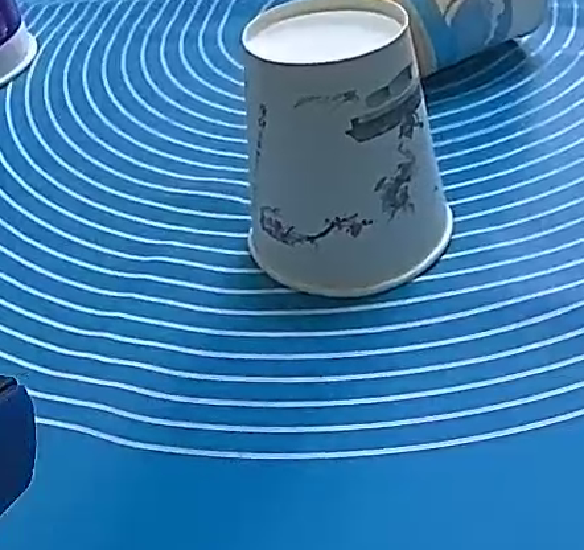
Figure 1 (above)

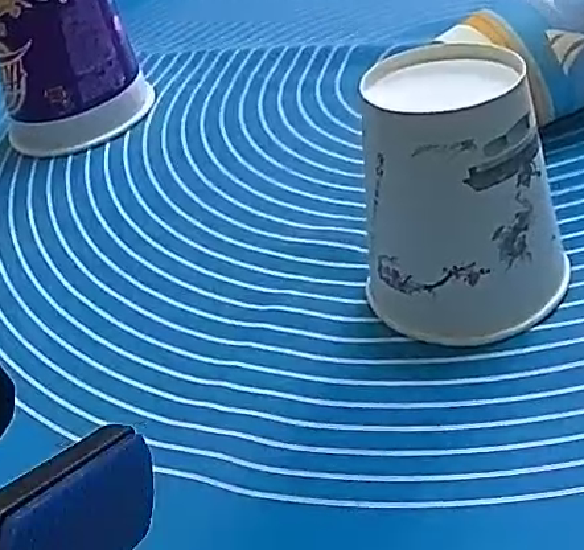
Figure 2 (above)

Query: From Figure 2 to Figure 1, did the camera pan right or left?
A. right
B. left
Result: A.
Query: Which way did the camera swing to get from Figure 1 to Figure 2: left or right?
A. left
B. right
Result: A.
